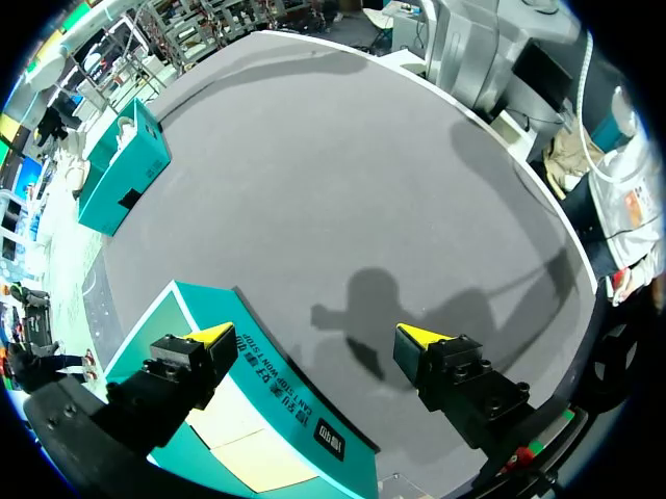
### I'm checking: pixel (265, 326) further than 53cm from the camera?
No.

### Distance, pixel (253, 228) to pixel (180, 225), in centimeters? Just the number.
17.8

### How far apart, point to point, are pixel (170, 270) and pixel (263, 327), in centimeters? Just the number.
23.3

### Range to pixel (253, 228), in centimeters? Just the number.
35.5

### how far pixel (251, 221) from pixel (265, 326)
In centimeters, please. Just the number.
17.5

### At what distance from the camera does pixel (180, 225) appear, in centimeters? Just the number.
37.9

### Guess how far pixel (170, 270) is from the lens. In centimeters, please. Just the number.
35.9

